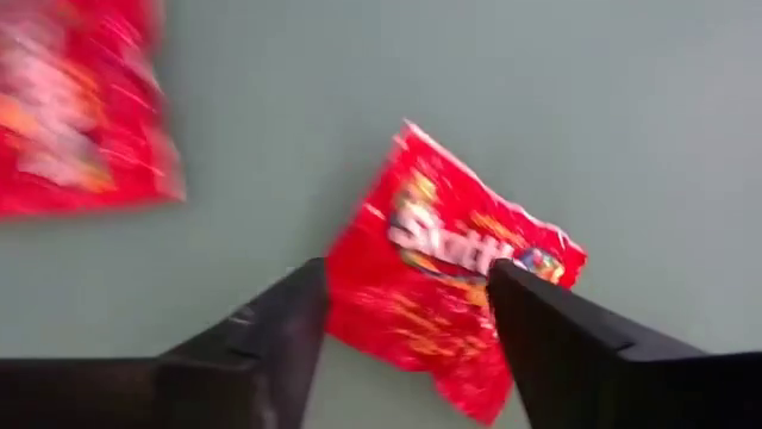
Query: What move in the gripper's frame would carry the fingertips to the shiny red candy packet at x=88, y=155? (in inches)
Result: Left 4.1in, up 1.2in, forward 1.1in
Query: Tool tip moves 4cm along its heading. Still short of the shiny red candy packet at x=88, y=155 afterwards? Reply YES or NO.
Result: NO
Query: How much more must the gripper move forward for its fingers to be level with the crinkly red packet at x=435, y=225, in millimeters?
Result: Around 20mm
